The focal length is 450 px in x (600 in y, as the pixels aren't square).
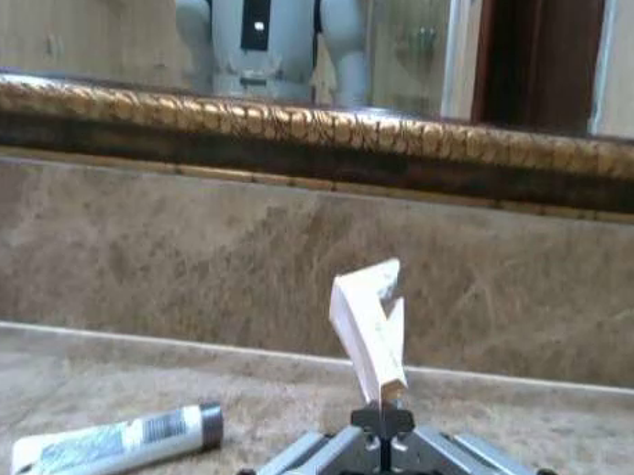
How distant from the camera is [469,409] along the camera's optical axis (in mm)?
370

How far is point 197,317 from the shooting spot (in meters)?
0.450

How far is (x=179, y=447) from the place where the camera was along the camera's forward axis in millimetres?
294

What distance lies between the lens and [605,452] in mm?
323

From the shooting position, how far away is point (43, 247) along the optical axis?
458 millimetres

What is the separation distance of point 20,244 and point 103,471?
0.264 m

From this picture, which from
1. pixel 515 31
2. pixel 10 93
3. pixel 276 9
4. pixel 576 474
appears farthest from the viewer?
pixel 515 31

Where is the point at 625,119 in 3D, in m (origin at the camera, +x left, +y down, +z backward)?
(-0.296, -0.085, -0.413)

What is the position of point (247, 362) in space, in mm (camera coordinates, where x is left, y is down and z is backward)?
(64, 88, -426)

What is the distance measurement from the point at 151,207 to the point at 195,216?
0.139ft

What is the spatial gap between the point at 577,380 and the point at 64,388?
459 mm

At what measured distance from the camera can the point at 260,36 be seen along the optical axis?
123.5cm

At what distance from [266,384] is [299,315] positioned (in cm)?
6.7

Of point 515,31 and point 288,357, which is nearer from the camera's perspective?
point 288,357

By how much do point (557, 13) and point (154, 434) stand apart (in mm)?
1334

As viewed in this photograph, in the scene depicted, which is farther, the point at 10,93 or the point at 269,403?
the point at 10,93

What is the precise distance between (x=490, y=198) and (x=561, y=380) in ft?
0.506

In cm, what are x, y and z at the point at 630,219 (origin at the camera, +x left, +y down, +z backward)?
(-29.8, -1.3, -40.4)

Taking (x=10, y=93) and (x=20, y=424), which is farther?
(x=10, y=93)

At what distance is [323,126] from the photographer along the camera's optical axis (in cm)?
40.7

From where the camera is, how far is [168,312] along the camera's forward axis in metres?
0.453

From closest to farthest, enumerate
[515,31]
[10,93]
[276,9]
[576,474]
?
[576,474], [10,93], [276,9], [515,31]

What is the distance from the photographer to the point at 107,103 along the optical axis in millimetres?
424
